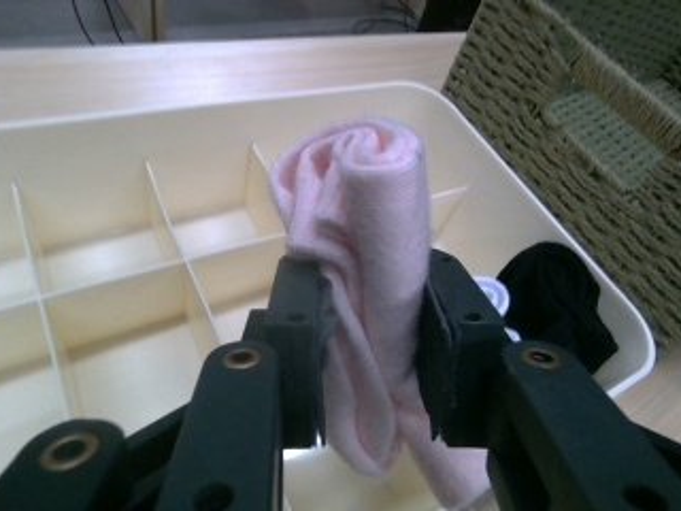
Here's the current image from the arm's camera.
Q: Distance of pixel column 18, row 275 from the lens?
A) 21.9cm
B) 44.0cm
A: A
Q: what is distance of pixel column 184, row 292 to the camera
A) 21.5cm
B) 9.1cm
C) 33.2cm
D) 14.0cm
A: A
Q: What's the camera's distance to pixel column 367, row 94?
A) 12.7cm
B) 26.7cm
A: B
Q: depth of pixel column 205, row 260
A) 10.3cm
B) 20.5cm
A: B
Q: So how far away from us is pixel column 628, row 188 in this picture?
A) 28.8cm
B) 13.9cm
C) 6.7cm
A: A
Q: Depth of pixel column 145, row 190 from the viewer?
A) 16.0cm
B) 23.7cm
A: B
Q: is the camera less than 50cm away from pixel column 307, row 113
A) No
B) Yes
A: B
